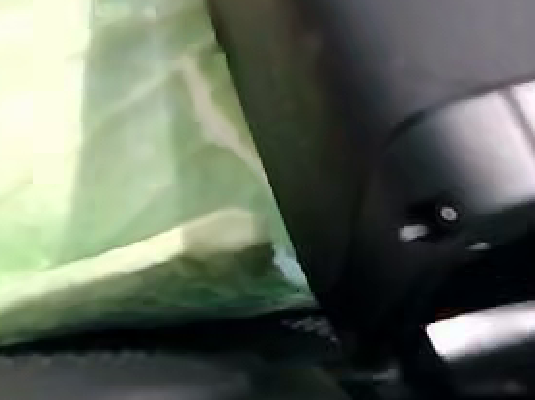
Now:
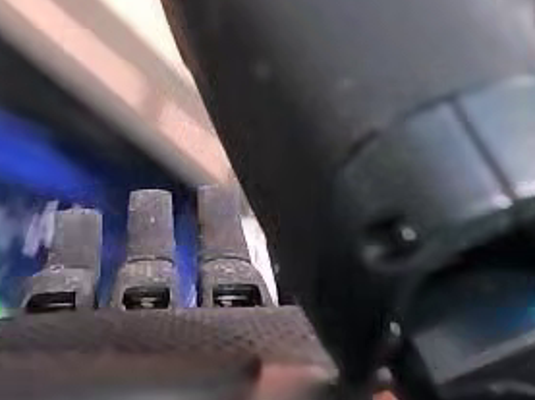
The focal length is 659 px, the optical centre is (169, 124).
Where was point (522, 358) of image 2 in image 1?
on the gripper
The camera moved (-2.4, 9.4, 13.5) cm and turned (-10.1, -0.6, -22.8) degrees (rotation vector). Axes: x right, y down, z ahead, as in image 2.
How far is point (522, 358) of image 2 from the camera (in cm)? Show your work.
Same point in image 1: it moves with the camera, so can't triangulate
Depth ≈ 5.8 cm
